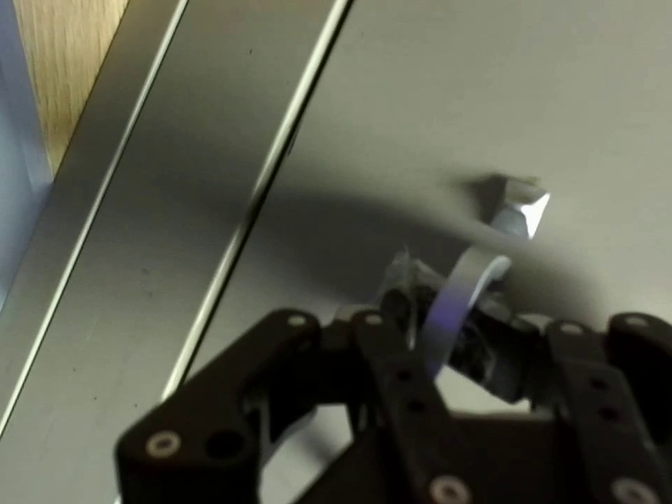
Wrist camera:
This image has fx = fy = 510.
Input: What depth does the camera see the spot at pixel (x=520, y=328) at?
Output: 0.130 m
Input: I need to know: is the spot at pixel (x=229, y=29) nearer the camera than the silver pull handle @ (x=461, y=294) is? Return a boolean.
Output: false
Input: How far off is the spot at pixel (x=516, y=362) from whoever took this picture?
Output: 0.104 m
Input: Please determine how far apart the spot at pixel (x=639, y=449) and the silver pull handle @ (x=461, y=294) are.
Output: 0.069 m
Input: distance from camera to the spot at pixel (x=670, y=120)?
Output: 0.168 m
Input: Give the depth of the spot at pixel (x=139, y=459) relative to the camera.
Output: 0.078 m
Input: Between the spot at pixel (x=516, y=362) and the spot at pixel (x=647, y=131), what's the distance?
Output: 0.110 m
